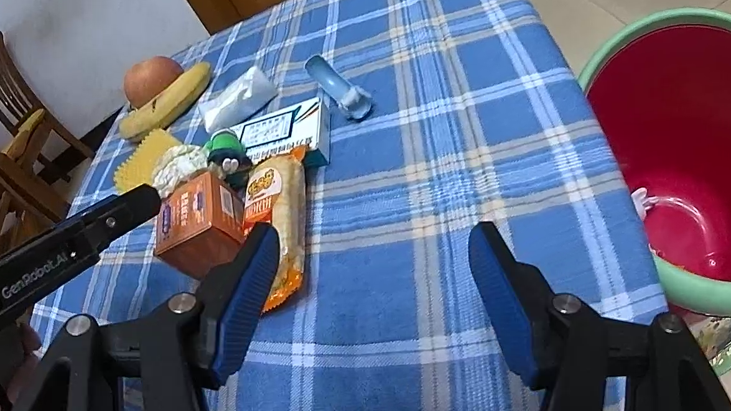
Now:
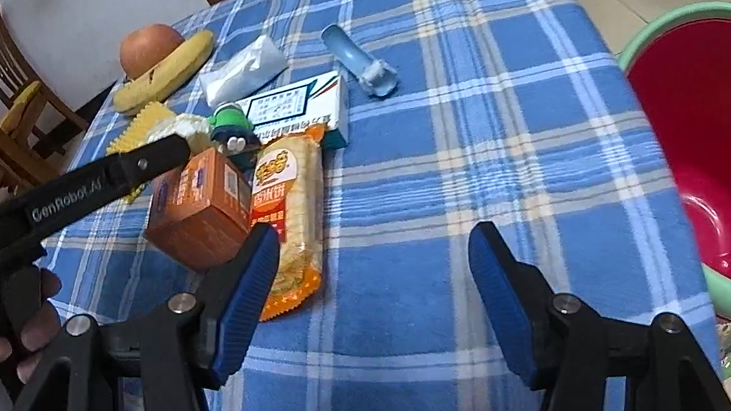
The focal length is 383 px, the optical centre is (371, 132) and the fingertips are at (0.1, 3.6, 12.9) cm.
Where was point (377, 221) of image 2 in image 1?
[352, 228]
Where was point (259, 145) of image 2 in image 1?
[250, 166]
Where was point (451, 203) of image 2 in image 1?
[416, 210]
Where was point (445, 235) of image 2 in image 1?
[410, 238]
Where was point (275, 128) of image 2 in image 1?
[264, 150]
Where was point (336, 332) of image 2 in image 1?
[317, 325]
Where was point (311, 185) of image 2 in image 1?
[295, 198]
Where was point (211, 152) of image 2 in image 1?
[207, 176]
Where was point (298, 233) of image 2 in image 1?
[283, 239]
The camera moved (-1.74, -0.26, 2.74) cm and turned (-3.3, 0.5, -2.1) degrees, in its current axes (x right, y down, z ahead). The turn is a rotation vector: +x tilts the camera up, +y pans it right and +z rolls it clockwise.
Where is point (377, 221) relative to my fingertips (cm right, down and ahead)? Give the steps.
Same point in image 1: (352, 228)
Lens distortion: small
Corrected for the turn = (352, 228) rotated by (3.3, -0.5, 2.1) degrees = (346, 204)
Shift in x = 346 - 377 = -31 px
Pixels from centre = 346 - 371 = -25 px
Depth = (focal length * move right - pixels from centre * move ahead) / shift = (383 * (-1.74) - (-25) * 2.74) / (-31) = (-666.42 - (-68.5)) / (-31) = -597.92 / (-31) = 19.3 cm
Right of the camera = (x - centre x) * depth / focal length = (377 - 371) * 19.3 / 383 = 0.3 cm
Down from the camera = (y - centre y) * depth / focal length = (221 - 132) * 19.3 / 383 = 4.5 cm
From the fingertips = (right, down, depth) - fingertips = (0.3, 4.5, 19.3) - (0.1, 3.6, 12.9) = (0.2, 0.9, 6.4) cm
Between the fingers? no
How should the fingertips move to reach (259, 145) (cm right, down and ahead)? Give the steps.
Same point in image 1: (250, 166)
Lens distortion: too large to triangulate
Depth ~ 22.3 cm
Right of the camera ~ -6.7 cm
Down from the camera ~ 0.8 cm
From the fingertips = (right, down, depth) - fingertips = (-6.7, 0.8, 22.3) - (0.1, 3.6, 12.9) = (-6.8, -2.8, 9.4) cm
Between the fingers? no
